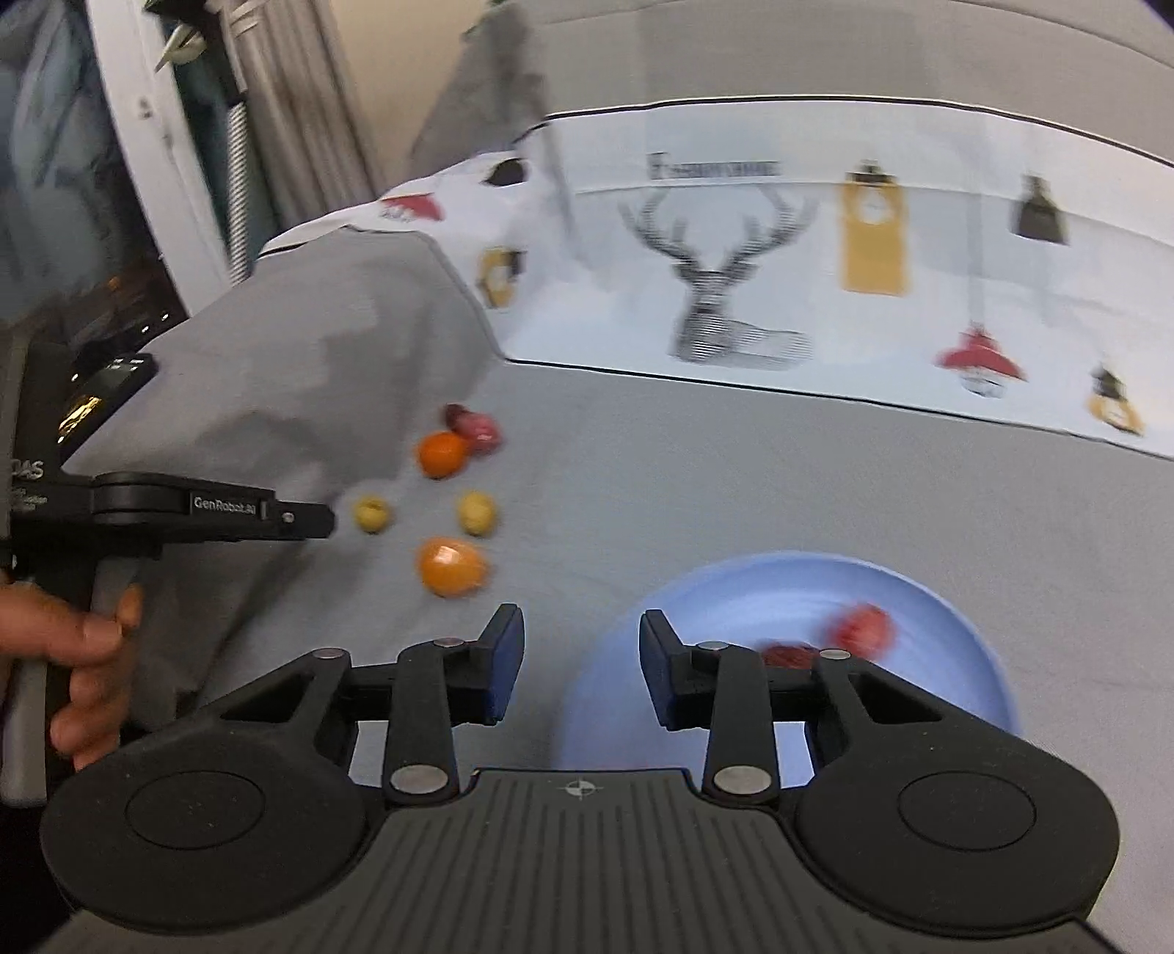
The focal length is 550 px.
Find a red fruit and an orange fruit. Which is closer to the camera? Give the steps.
Red fruit: pixel (866, 630), depth ~ 21.3 cm
Orange fruit: pixel (442, 455), depth ~ 39.5 cm
Comparison: 21.3 < 39.5
Answer: red fruit
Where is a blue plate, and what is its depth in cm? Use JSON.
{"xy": [760, 601], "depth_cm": 25.8}
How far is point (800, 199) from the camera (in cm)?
43.0
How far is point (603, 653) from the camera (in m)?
0.239
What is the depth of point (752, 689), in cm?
8.0
